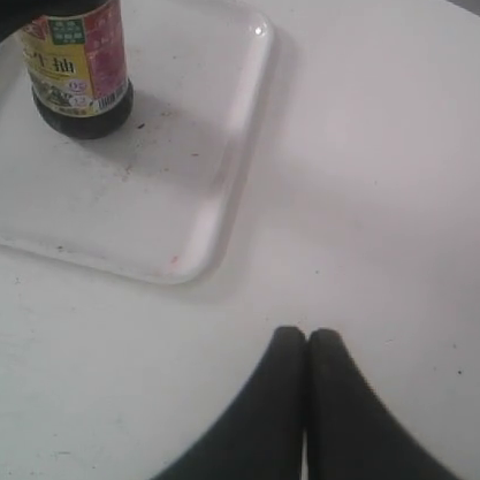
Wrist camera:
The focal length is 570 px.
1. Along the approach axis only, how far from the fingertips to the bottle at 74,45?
The bottle at 74,45: 239 millimeters.
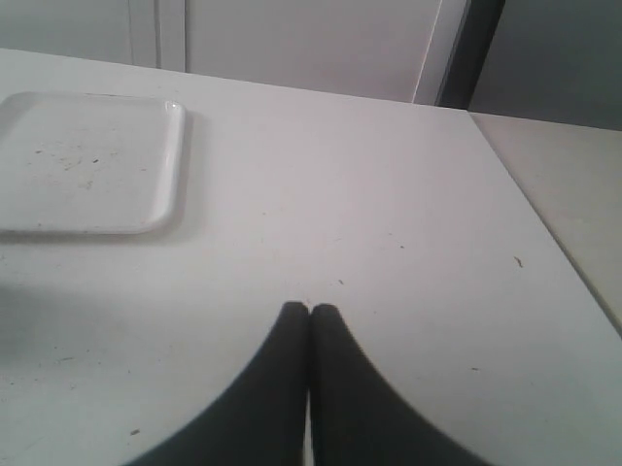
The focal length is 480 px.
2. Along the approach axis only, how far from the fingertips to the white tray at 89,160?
The white tray at 89,160: 366 millimeters.
